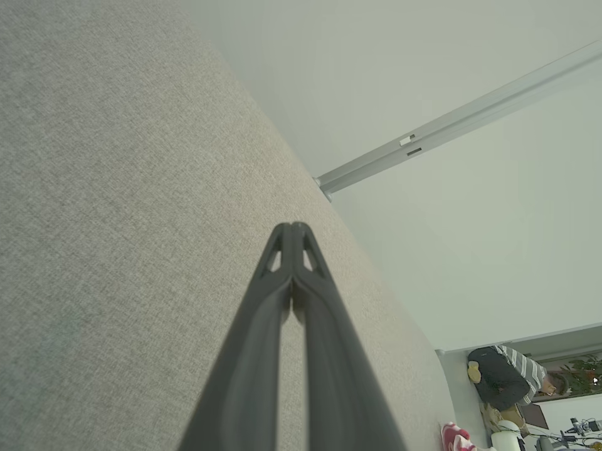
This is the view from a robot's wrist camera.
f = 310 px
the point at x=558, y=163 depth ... 71.2 centimeters.
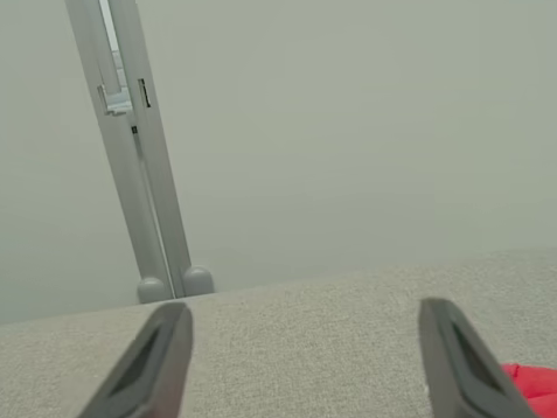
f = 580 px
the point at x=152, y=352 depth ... 9.5 centimeters.
